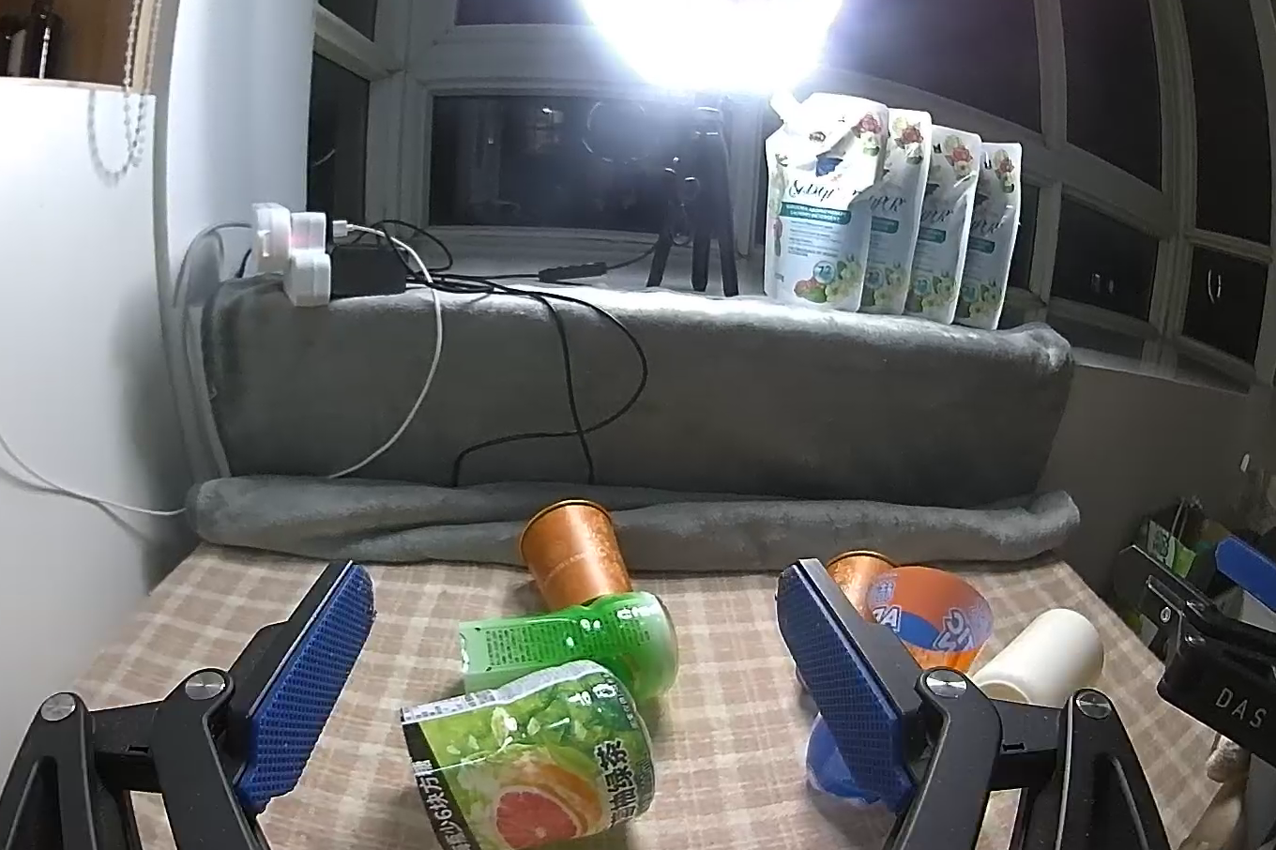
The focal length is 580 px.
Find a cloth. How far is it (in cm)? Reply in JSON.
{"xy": [354, 519], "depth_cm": 41.8}
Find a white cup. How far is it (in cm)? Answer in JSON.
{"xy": [1032, 667], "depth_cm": 22.4}
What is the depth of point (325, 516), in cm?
41.4
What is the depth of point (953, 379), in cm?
43.1
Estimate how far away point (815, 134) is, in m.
0.493
